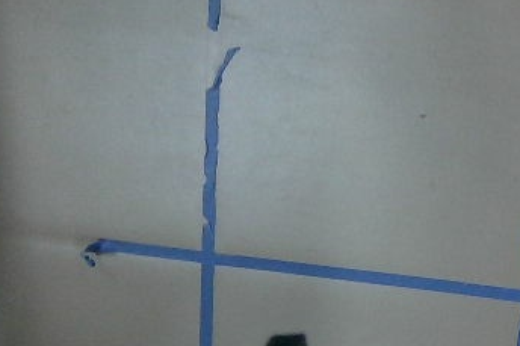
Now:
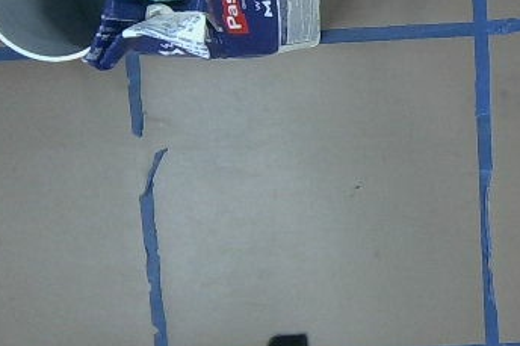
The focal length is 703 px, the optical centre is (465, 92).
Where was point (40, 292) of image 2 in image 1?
[99, 167]
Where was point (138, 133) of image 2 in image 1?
[213, 27]
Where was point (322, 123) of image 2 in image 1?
[398, 46]
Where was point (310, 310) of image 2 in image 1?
[357, 227]
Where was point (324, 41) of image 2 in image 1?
out of view
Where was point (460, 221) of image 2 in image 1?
out of view
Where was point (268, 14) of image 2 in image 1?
out of view
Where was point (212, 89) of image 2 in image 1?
out of view
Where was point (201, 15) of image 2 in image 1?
out of view
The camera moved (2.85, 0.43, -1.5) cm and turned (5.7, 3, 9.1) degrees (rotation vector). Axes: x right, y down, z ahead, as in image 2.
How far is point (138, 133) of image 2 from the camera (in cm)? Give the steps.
Same point in image 1: (213, 27)
Lens distortion: small
Without the rotation = (213, 27) rotated by (-5.7, -3, -9.1) degrees = (169, 141)
Disparity in x = 169 − 138 = 31 px
Pixels from centre = 169 − 465 = -296 px
Depth = (focal length × move right − pixels from centre × move ahead) / disparity = (703 × 2.85 − (-296) × (-1.5)) / 31 = (2003.55 − 444) / 31 = 1559.55 / 31 = 50.3 cm
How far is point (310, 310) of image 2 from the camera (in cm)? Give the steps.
Same point in image 1: (357, 227)
Lens distortion: small
Without the rotation = (357, 227) rotated by (-5.7, -3, -9.1) degrees = (345, 322)
Disparity in x = 345 − 310 = 35 px
Pixels from centre = 345 − 465 = -120 px
Depth = (focal length × move right − pixels from centre × move ahead) / disparity = (703 × 2.85 − (-120) × (-1.5)) / 35 = (2003.55 − 180) / 35 = 1823.55 / 35 = 52.1 cm
